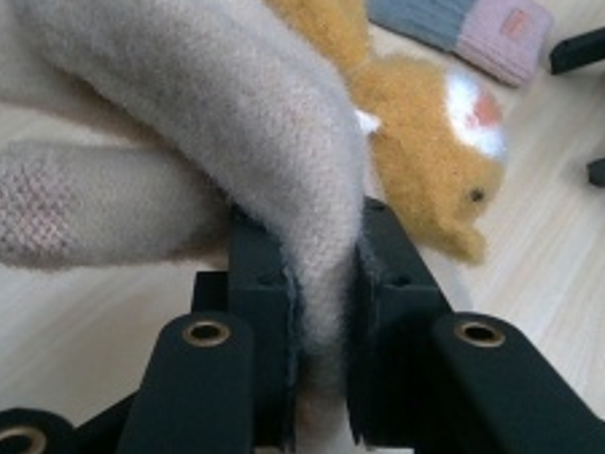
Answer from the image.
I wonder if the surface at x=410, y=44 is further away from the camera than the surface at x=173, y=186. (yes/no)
yes
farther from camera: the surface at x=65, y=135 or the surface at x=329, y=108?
the surface at x=65, y=135
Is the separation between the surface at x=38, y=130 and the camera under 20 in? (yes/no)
yes
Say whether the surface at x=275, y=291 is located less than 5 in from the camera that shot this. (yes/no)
yes
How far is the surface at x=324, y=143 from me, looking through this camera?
3.4 in
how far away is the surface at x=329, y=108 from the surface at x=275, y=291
1.1 in
